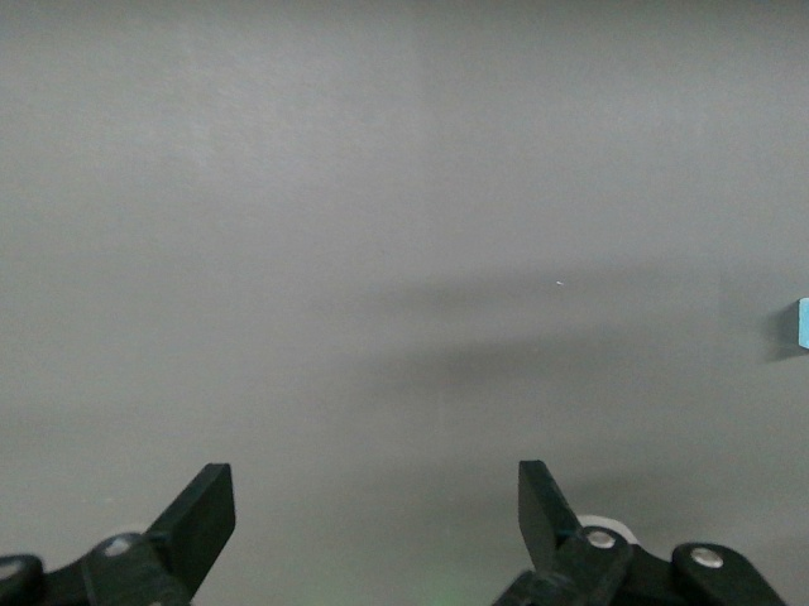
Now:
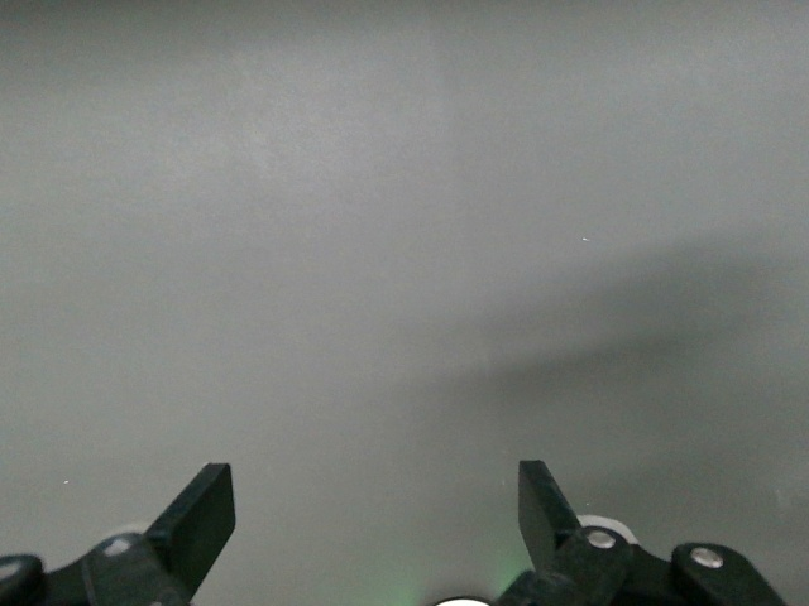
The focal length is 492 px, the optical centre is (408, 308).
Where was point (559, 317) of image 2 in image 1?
[523, 364]
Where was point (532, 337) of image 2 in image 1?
[493, 383]
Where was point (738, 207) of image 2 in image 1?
[717, 265]
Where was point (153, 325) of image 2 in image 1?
[53, 338]
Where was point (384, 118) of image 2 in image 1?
[352, 125]
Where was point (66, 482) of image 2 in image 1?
out of view
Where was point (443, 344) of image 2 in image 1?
[395, 383]
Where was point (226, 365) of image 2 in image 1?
[142, 390]
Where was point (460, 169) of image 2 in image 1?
[433, 194]
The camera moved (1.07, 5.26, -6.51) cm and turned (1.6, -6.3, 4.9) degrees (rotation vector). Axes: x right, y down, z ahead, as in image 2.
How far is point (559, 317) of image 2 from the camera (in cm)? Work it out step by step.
In image 1: (523, 364)
Lens distortion: small
Corrected for the turn = (523, 364) rotated by (-1.6, 6.3, -4.9) degrees = (587, 367)
Shift in y = 367 - 317 = 50 px
Pixels from centre = 367 - 308 = 59 px
Depth = (focal length * move down - pixels from centre * move ahead) / shift = (492 * 5.26 - 59 * (-6.51)) / 50 = (2587.92 - (-384.09)) / 50 = 2972.01 / 50 = 59.4 cm
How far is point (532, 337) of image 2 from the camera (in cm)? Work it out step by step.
In image 1: (493, 383)
Lens distortion: small
Corrected for the turn = (493, 383) rotated by (-1.6, 6.3, -4.9) degrees = (557, 389)
Shift in y = 389 - 337 = 52 px
Pixels from centre = 389 - 308 = 81 px
Depth = (focal length * move down - pixels from centre * move ahead) / shift = (492 * 5.26 - 81 * (-6.51)) / 52 = (2587.92 - (-527.31)) / 52 = 3115.23 / 52 = 59.9 cm
